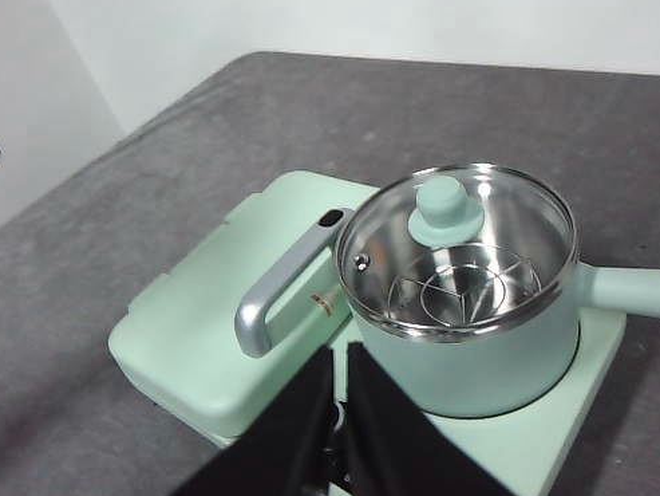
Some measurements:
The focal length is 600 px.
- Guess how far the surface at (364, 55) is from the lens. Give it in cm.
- That's 97.4 centimeters.
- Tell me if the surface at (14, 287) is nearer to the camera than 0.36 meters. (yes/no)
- No.
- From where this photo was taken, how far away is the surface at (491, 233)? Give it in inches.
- Close to 16.5 inches.
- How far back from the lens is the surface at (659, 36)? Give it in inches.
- Depth: 27.0 inches.
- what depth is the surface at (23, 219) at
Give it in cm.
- About 87.4 centimeters from the camera.
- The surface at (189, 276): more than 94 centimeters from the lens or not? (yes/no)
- No.
